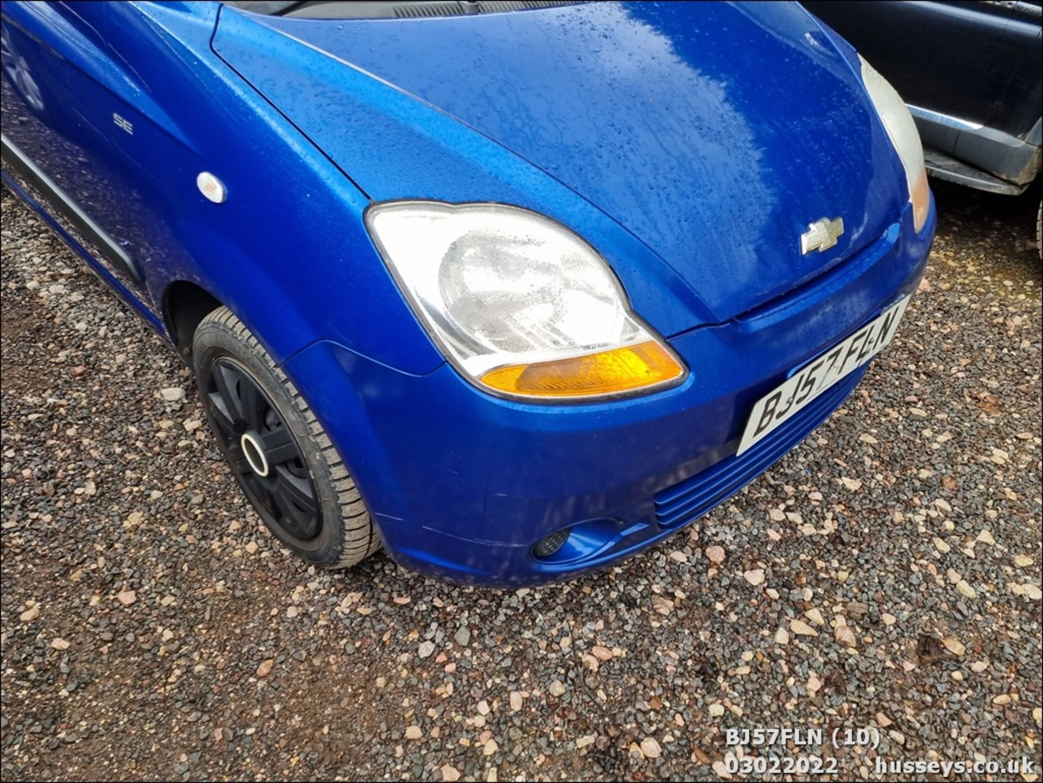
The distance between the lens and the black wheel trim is 6.1 feet.
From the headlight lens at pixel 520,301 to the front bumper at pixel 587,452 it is 0.8 feet.
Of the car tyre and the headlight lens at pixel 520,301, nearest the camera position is the headlight lens.
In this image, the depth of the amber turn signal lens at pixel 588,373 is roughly 5.1 feet.
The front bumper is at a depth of 5.1 feet.
